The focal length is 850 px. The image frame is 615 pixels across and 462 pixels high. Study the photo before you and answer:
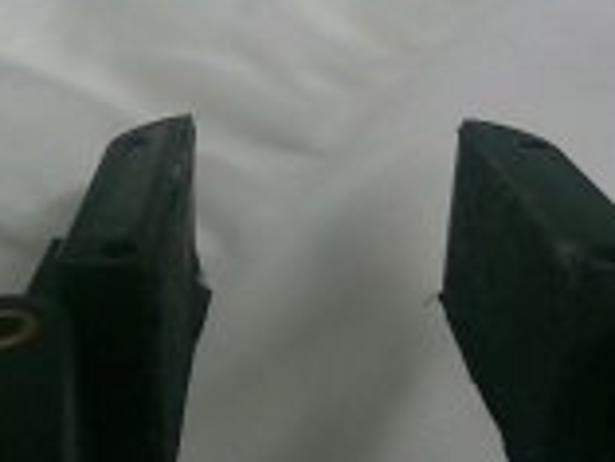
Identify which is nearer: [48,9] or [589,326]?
[589,326]

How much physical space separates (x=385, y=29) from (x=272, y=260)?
0.07 m

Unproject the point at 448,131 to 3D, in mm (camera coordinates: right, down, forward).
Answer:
(31, -23, 194)

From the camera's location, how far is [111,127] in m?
0.18

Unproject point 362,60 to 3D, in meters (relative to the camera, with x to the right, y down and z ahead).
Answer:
(0.013, -0.041, 0.202)

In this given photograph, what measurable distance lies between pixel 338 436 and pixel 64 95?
0.09 m

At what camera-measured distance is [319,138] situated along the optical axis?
189 mm

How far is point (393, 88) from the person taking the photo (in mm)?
198

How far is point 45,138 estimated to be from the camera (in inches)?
7.07

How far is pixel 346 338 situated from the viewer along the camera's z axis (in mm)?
167

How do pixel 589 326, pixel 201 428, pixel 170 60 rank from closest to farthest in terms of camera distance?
pixel 589 326 < pixel 201 428 < pixel 170 60

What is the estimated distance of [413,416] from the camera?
0.531 feet

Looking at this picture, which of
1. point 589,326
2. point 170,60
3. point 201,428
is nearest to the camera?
point 589,326

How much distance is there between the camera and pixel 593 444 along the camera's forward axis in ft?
0.27

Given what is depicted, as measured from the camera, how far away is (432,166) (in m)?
0.19

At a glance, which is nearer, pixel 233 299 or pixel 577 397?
pixel 577 397

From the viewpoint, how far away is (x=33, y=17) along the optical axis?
0.642ft

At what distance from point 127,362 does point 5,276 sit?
9.4 cm

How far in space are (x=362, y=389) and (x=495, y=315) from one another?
2.76 inches

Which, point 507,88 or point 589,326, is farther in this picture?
point 507,88

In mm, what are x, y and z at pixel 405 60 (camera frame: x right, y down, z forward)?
(23, -41, 203)

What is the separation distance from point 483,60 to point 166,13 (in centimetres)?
7.7
